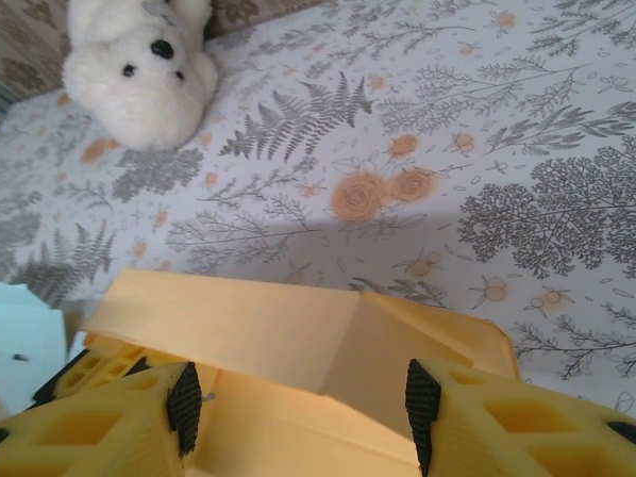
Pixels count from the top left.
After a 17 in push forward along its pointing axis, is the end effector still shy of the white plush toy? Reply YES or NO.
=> NO.
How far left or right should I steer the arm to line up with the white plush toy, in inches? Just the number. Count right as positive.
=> -5.8
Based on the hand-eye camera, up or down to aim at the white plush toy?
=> up
